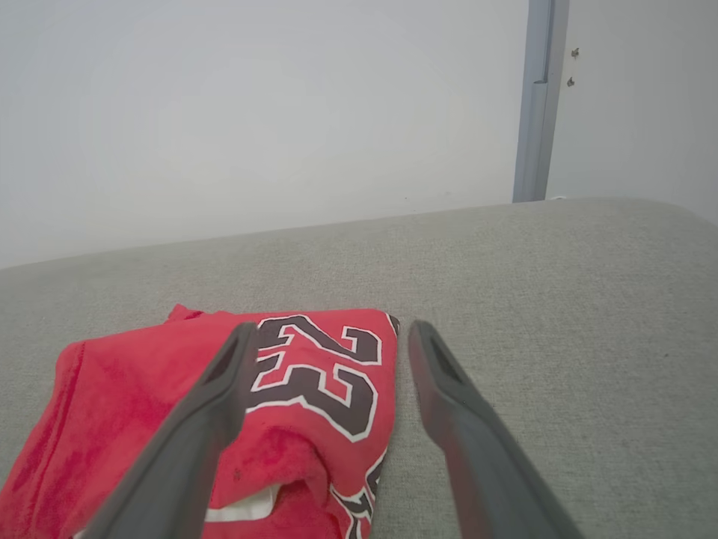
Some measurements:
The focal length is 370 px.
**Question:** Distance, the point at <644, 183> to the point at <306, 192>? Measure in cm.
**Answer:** About 55.0 centimetres.

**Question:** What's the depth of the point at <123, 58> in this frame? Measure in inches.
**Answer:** About 20.2 inches.

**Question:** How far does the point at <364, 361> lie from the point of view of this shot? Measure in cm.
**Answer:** About 20.7 centimetres.

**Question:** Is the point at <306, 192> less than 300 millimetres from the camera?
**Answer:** No.

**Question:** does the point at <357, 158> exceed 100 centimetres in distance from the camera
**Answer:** No.

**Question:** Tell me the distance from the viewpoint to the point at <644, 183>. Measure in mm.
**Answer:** About 619 millimetres.

